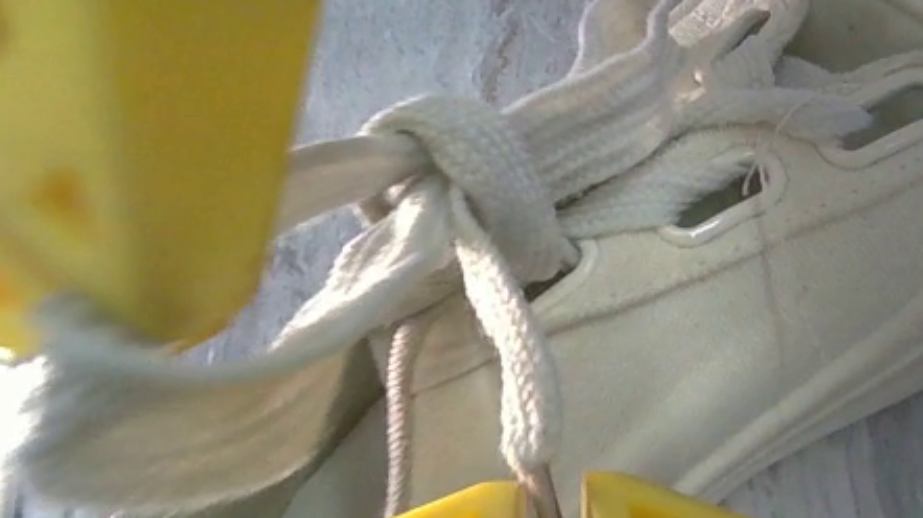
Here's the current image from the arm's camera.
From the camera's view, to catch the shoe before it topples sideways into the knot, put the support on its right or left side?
left

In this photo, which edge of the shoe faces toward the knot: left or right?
left

